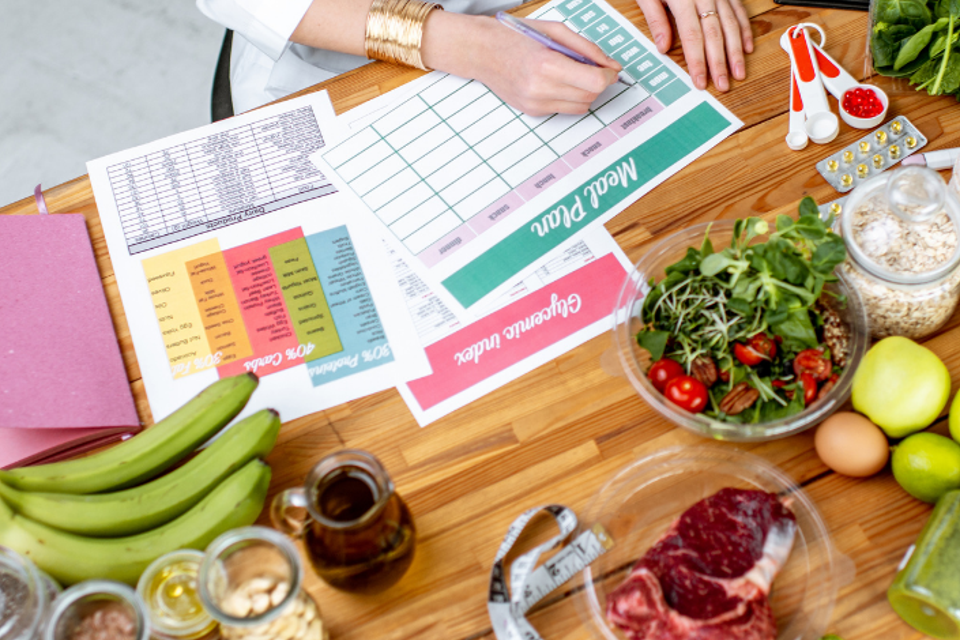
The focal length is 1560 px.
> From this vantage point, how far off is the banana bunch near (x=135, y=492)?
Depth: 95.9 centimetres.
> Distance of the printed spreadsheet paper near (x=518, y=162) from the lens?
I'd say 114.8 centimetres.
